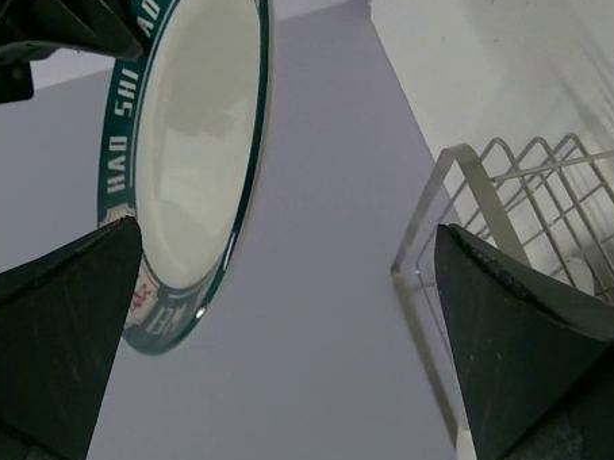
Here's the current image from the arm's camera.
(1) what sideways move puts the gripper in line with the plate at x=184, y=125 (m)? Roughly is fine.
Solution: Approximately 0.06 m left.
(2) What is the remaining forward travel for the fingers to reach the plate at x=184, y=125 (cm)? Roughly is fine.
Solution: About 12 cm, forward only.
